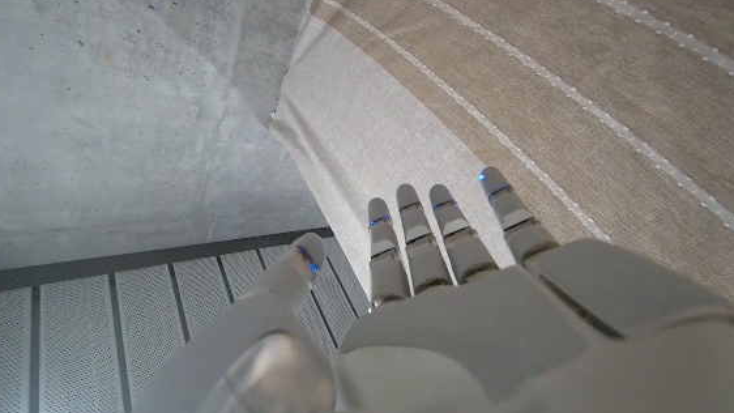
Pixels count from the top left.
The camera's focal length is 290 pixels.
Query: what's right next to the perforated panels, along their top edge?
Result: A dark strip runs along the top edge of the panels, with the concrete on its other side.
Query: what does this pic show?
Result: A robotic hand held open in front of striped beige and brown fabric, with concrete and perforated panels off to the left.
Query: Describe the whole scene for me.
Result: A grey robotic hand with small blue lights on its digits reaches into view from the bottom. Behind it hangs or lies a beige and brown fabric with pale stripes. There's bare concrete at the upper left and perforated light grey panels with dark gaps at the lower left.
Query: Give the depth of the grey concrete wall at (111, 90) relative to the camera. Reply in plain English.
Result: It's about 88.2 cm away.
